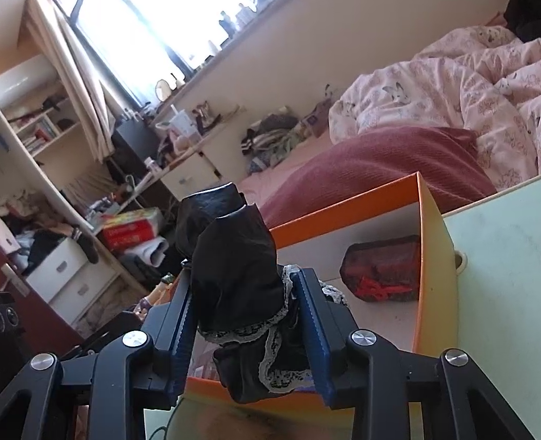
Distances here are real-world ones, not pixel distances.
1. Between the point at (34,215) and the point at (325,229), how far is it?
~209 centimetres
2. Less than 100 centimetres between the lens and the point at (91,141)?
nope
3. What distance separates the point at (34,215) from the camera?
~162 centimetres
